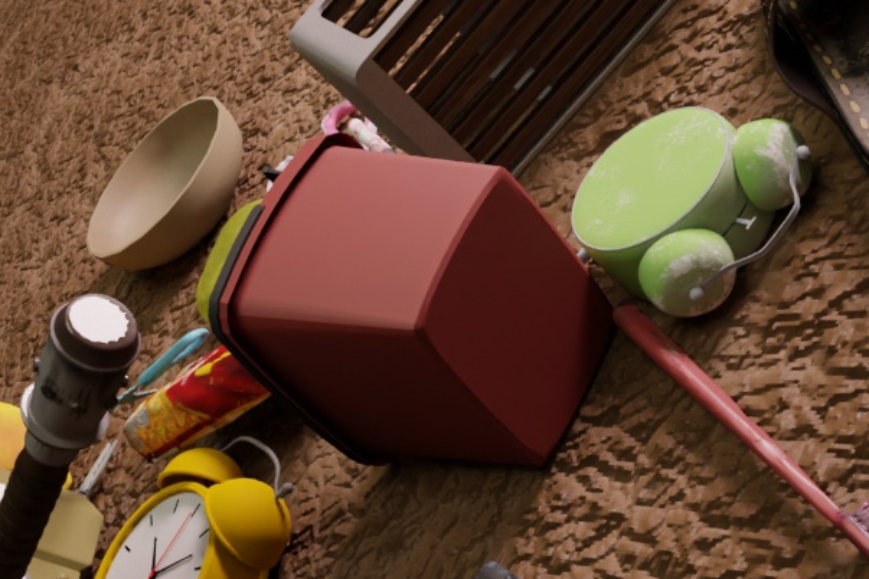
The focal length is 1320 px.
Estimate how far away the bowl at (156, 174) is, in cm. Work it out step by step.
Opposite edges: (92, 256), (233, 115)
True span ≈ 15.3 cm
Apparent span = √((233 - 92)² + (256 - 115)²) = 199 px
Depth = focal length · true span / apparent span = 1320 · 15.3 / 199 = 101.5 cm
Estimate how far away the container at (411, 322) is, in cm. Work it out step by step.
Opposite edges: (209, 309), (610, 309)
True span ≈ 19.2 cm
Apparent span = 610 - 209 = 401 px
Depth = focal length · true span / apparent span = 1320 · 19.2 / 401 = 63.2 cm
